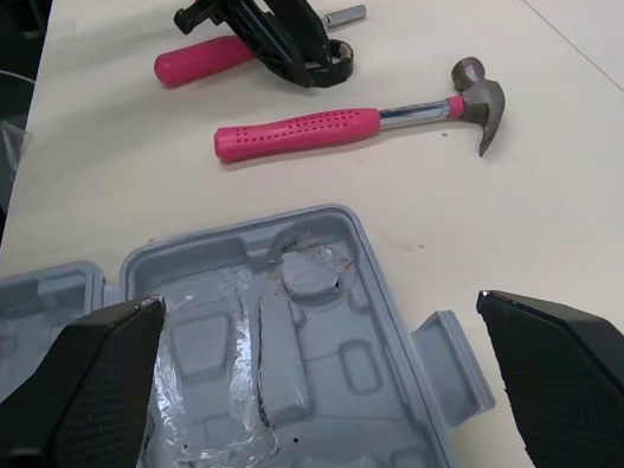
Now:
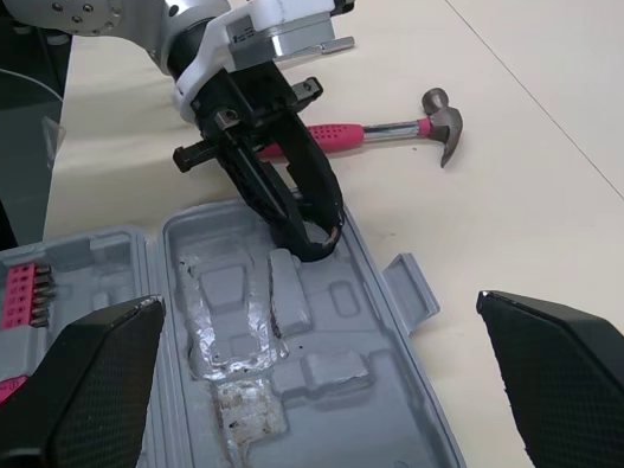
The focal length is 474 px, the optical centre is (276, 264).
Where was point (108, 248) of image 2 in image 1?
[59, 292]
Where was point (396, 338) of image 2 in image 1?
[428, 432]
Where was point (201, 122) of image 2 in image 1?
moved
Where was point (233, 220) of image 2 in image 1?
[220, 253]
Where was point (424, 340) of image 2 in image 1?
[468, 428]
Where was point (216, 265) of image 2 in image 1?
[193, 315]
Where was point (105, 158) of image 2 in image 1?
[79, 169]
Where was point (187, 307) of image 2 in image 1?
[152, 374]
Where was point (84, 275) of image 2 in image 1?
[31, 325]
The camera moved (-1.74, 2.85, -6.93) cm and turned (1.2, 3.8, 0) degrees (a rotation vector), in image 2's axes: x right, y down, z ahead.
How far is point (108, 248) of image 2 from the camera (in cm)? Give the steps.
Same point in image 1: (59, 292)
Lens distortion: small
With the camera's turn undone = (59, 292) rotated by (-1.2, -3.8, 0) degrees = (19, 303)
Shift in x = 19 - 108 = -89 px
Pixels from centre = 19 - 276 = -257 px
Depth = (focal length · move right - pixels from centre · move ahead) / shift = (474 · (-1.74) - (-257) · (-6.93)) / (-89) = (-824.76 - 1781.01) / (-89) = -2605.77 / (-89) = 29.3 cm
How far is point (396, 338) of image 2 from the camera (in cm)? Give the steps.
Same point in image 1: (428, 432)
Lens distortion: small
With the camera's turn undone = (428, 432) rotated by (-1.2, -3.8, 0) degrees = (395, 440)
Shift in y = 440 - 338 = 102 px
Pixels from centre = 440 - 264 = 176 px
Depth = (focal length · move down - pixels from centre · move ahead) / shift = (474 · 2.85 - 176 · (-6.93)) / 102 = (1350.9 - (-1219.68)) / 102 = 2570.58 / 102 = 25.2 cm
